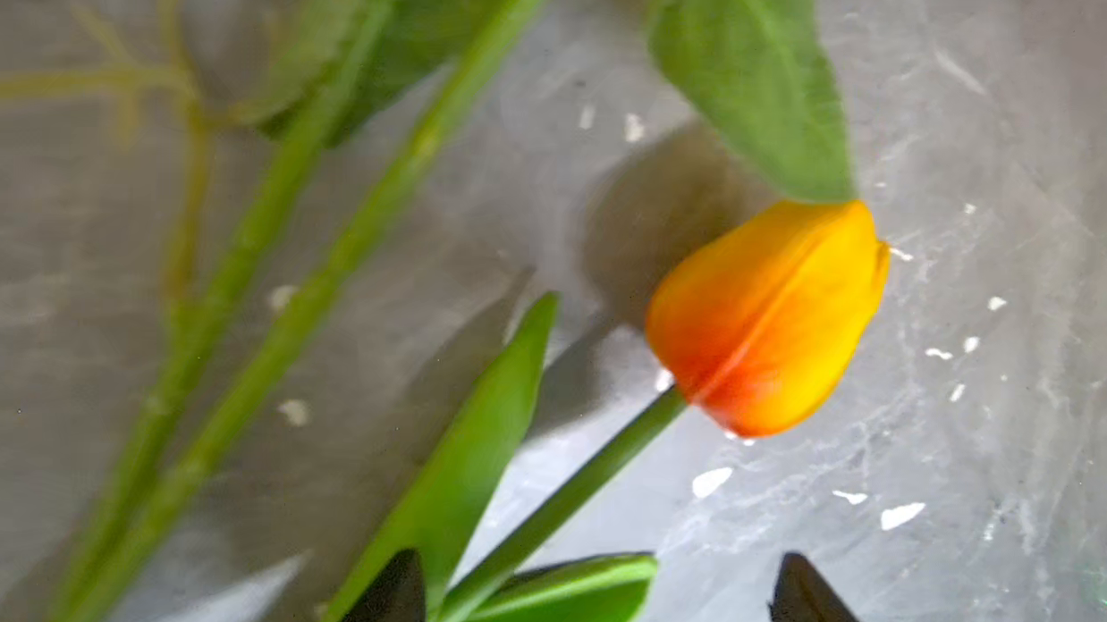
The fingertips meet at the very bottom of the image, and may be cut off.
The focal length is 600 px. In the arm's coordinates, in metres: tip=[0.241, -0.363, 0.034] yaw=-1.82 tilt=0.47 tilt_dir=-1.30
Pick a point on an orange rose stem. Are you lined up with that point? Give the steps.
Orange rose stem: at (624, 447)
Where the gripper would land: (534, 485)
Gap right in the image ≈ 0.020 m
Gap up in the image ≈ 0.004 m
Image right, in the arm's axes = (cos(yaw), sin(yaw)) = (cos(-1.82), sin(-1.82)) = (-0.247, -0.969)
Image up, in the arm's axes = (-sin(yaw), cos(yaw)) = (0.969, -0.247)
Move = gap right × image right + gap up × image up = 0.020 × (-0.247, -0.969) + 0.004 × (0.969, -0.247) = (-0.001, -0.020) m
Target = tip + move = (0.241, -0.363) + (-0.001, -0.020) = (0.240, -0.383) m
Distance to move = √((-0.001)² + (-0.020)²) = 0.02002 m
Lined up (within 0.02 m)? 0.02002 ≥ 0.02, so no
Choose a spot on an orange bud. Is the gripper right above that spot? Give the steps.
Orange bud: at (761, 313)
Where the gripper would land: (534, 485)
Gap right in the image ≈ 0.033 m
Gap up in the image ≈ 0.037 m
Image right, in the arm's axes = (cos(yaw), sin(yaw)) = (cos(-1.82), sin(-1.82)) = (-0.247, -0.969)
Image up, in the arm's axes = (-sin(yaw), cos(yaw)) = (0.969, -0.247)
Move = gap right × image right + gap up × image up = 0.033 × (-0.247, -0.969) + 0.037 × (0.969, -0.247) = (0.028, -0.041) m
Target = tip + move = (0.241, -0.363) + (0.028, -0.041) = (0.269, -0.404) m
Distance to move = √(0.028² + (-0.041)²) = 0.050 m
Lined up (within 0.02 m)? 0.050 ≥ 0.02, so no
